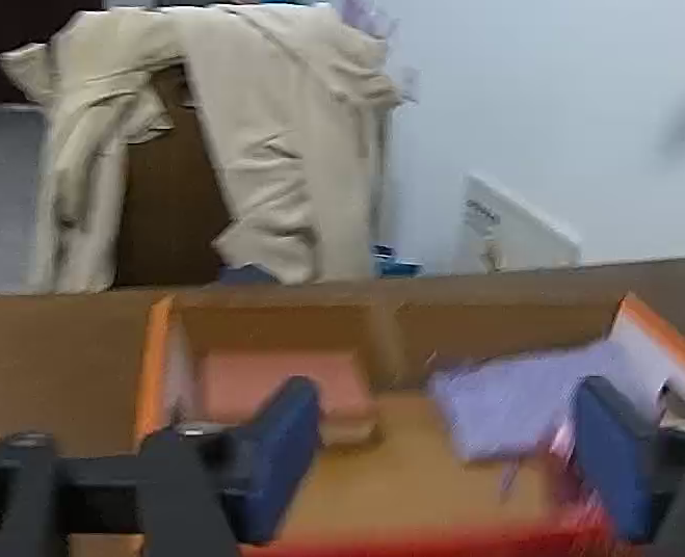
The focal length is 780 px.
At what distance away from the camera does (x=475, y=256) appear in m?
1.664

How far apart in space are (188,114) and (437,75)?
2.892 ft

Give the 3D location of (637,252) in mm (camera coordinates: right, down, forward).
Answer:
(464, -37, 1165)

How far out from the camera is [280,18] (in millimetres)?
1139

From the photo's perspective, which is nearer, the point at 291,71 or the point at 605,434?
the point at 605,434

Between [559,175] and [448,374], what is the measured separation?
92.1 cm

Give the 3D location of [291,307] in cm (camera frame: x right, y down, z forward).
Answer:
(-3.3, 1.9, 50.5)

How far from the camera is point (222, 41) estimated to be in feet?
3.635

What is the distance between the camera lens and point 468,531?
313mm

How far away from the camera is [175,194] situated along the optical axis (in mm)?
1139

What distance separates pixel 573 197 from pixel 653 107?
0.263 m

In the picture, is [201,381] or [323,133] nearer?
[201,381]

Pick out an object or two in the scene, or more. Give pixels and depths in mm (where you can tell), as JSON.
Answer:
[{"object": "folded purple cloth", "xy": [521, 404], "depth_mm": 489}, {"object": "folded pink cloth", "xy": [248, 377]}]

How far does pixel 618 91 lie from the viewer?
1175 mm

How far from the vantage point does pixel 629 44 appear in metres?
1.143

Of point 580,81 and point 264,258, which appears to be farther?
point 580,81

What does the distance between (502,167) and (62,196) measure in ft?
2.937

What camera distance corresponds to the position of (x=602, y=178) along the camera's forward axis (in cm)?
124.0
